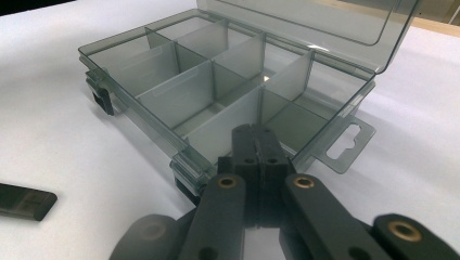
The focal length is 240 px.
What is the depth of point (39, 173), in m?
0.156
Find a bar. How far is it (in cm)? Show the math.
Location: (22, 199)
Edge pixels: (24, 218), (29, 189)
Apparent span = √((29 - 24)² + (218 - 189)²) = 29 px
Physical span ≈ 1.7 cm
Distance from the camera = focal length · physical span / apparent span = 240 · 1.7 / 29 = 14.1 cm
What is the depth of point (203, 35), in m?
0.218
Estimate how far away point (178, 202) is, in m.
0.139
